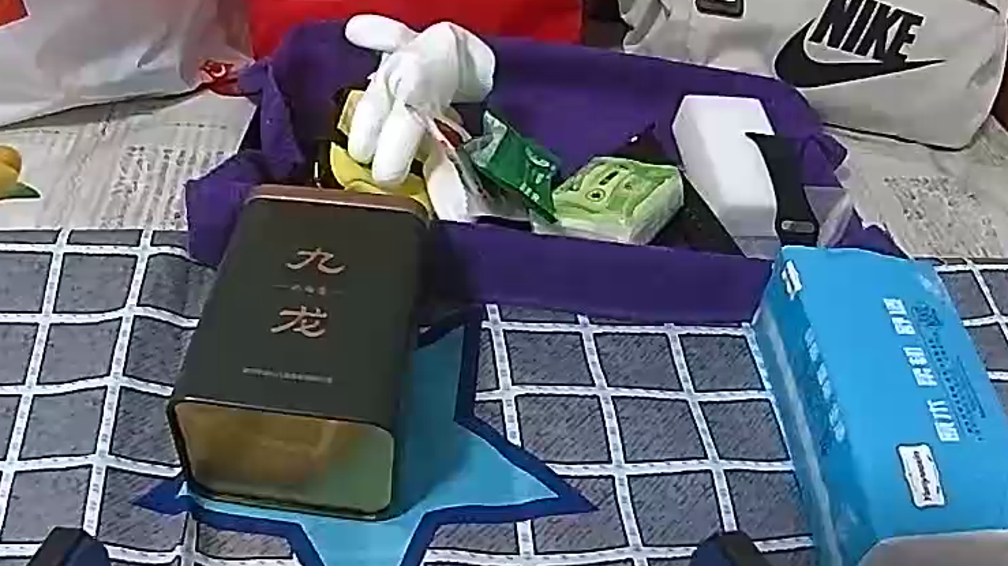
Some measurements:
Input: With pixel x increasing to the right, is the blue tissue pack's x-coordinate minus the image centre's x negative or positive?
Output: positive
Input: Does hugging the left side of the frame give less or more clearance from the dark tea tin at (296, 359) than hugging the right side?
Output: less
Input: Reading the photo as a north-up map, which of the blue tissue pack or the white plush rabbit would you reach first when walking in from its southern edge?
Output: the blue tissue pack
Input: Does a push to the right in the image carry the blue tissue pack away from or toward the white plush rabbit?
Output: away from
